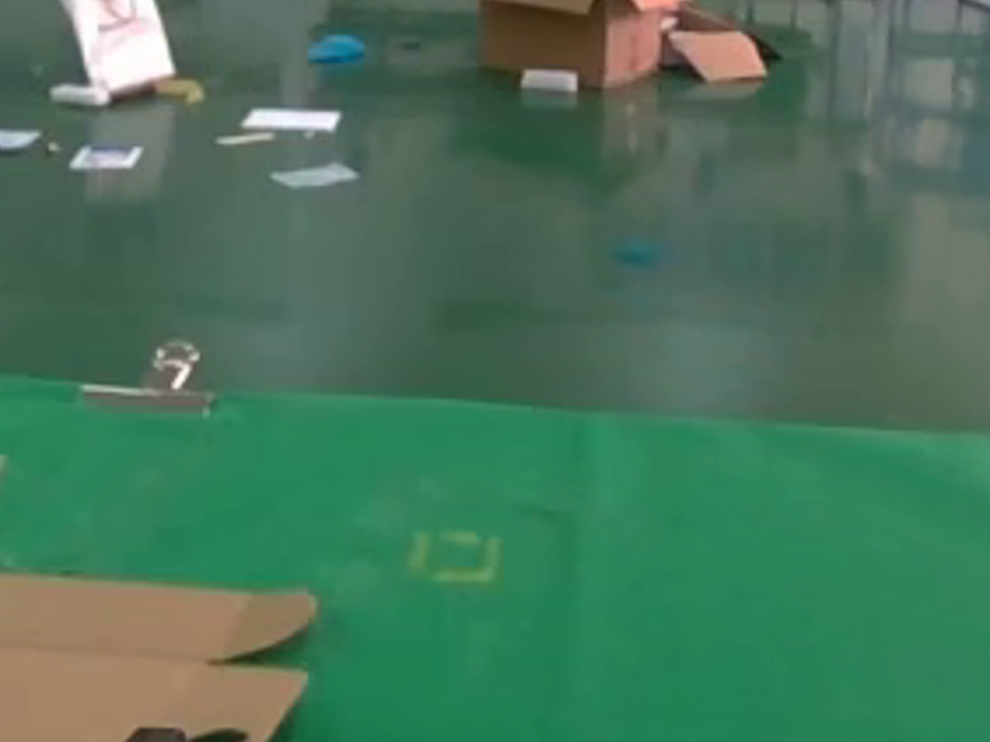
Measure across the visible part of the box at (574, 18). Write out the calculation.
Physical size ≈ 59.8 cm
Edges: (479, 14), (664, 22)
Size in the image = √((664 − 479)² + (22 − 14)²) = 185 px
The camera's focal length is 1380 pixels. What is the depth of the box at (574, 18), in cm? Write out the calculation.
Depth = focal length × physical size ÷ size in the image = 1380 × 59.8 ÷ 185 = 446.1 cm
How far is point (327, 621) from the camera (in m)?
0.582
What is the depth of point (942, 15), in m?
6.043
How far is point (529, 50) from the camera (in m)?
4.357
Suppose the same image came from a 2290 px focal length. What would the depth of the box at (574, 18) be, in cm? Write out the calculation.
Depth = focal length × physical size ÷ size in the image = 2290 × 59.8 ÷ 185 = 740.2 cm
